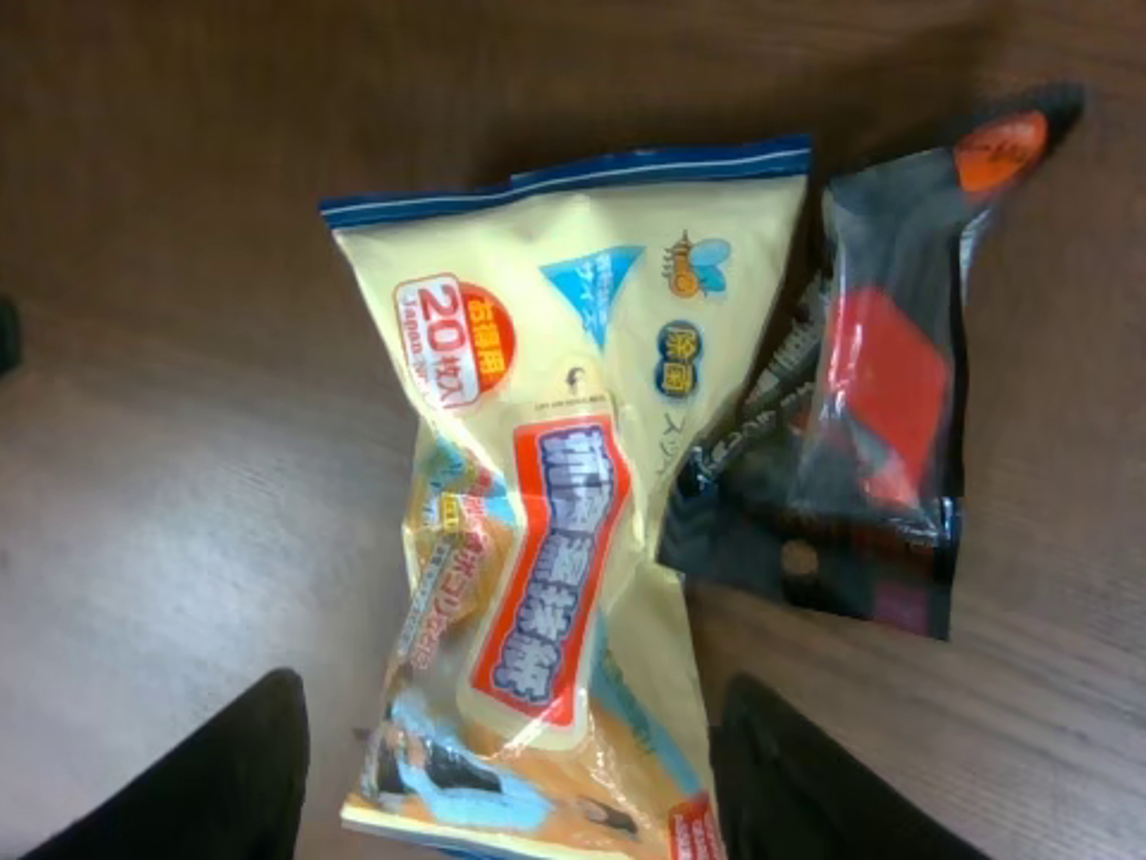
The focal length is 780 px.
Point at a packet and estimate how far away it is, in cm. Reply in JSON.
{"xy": [812, 505], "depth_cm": 20.5}
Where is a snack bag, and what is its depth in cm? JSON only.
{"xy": [569, 287], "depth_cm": 21.7}
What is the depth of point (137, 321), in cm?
32.3
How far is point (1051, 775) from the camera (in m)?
0.213
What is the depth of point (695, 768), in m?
0.210
